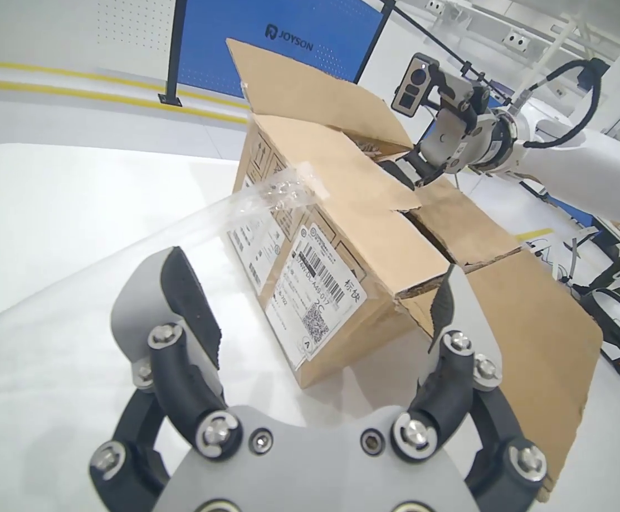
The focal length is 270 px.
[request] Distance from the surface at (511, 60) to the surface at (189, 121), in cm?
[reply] About 613 cm
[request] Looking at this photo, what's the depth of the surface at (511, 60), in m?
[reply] About 4.62 m
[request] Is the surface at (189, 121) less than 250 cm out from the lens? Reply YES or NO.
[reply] YES
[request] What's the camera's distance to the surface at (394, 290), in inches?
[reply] About 7 in
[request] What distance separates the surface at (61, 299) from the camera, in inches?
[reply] About 9 in
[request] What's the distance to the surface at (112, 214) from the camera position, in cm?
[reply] About 32 cm
